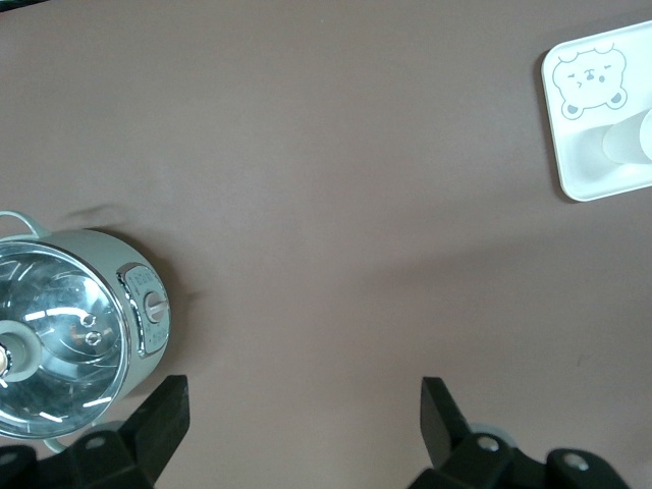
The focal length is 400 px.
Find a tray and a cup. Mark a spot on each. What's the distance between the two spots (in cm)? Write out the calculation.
Tray: pixel (571, 172), depth ~ 56.4 cm
Cup: pixel (632, 143), depth ~ 49.9 cm
Gap in the image plane ~ 4.6 cm
Depth gap = 56.4 - 49.9 = 6.5 cm
Distance = sqrt(gap in the image plane**2 + depth gap**2) = sqrt(4.6**2 + 6.5**2) = 8.0 cm
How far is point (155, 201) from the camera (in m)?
0.574
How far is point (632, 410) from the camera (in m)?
0.606
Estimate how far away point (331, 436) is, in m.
0.613
